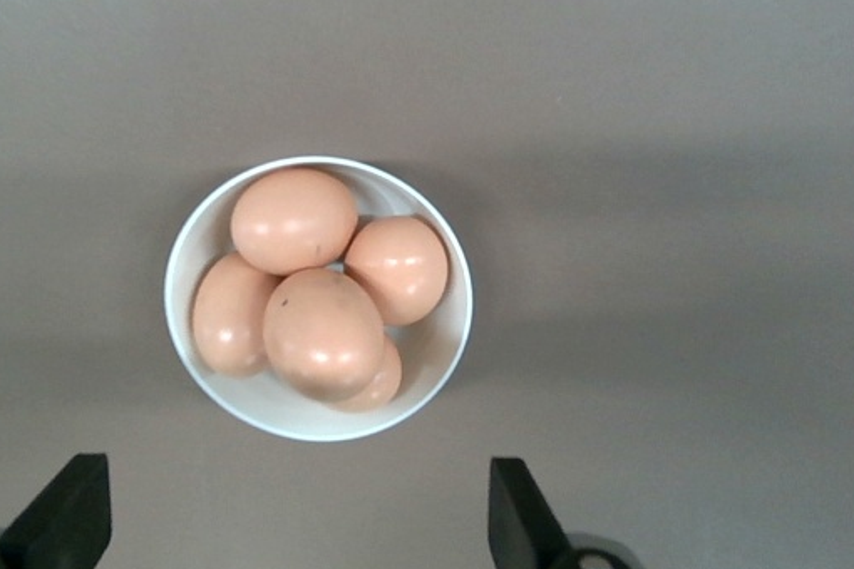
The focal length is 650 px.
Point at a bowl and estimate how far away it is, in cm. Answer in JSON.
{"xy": [318, 417], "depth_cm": 27.2}
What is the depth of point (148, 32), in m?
0.267
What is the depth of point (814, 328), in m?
0.298
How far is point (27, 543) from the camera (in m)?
0.113
